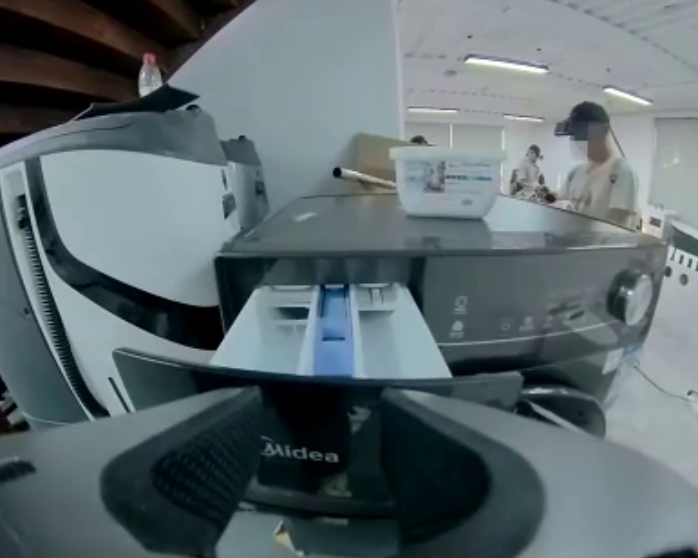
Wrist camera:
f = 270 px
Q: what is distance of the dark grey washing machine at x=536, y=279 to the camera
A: 24.5 centimetres
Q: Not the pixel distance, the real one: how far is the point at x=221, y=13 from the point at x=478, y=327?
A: 194.4 centimetres
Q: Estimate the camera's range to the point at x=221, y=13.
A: 104.7 centimetres
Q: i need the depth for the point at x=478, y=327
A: 26.0 centimetres
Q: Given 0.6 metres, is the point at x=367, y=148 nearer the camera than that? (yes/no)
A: no
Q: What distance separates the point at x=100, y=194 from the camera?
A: 31.6 centimetres
